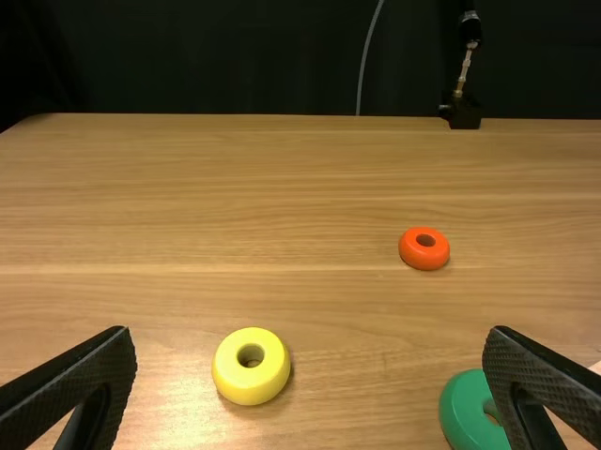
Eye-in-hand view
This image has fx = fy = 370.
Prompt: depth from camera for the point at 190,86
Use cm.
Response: roughly 65.1 cm

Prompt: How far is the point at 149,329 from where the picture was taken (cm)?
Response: roughly 26.4 cm

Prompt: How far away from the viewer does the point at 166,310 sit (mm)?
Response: roughly 277 mm

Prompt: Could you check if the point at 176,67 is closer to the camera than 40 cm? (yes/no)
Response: no

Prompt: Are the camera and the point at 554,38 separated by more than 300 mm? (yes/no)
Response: yes

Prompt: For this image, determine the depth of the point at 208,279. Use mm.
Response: roughly 304 mm

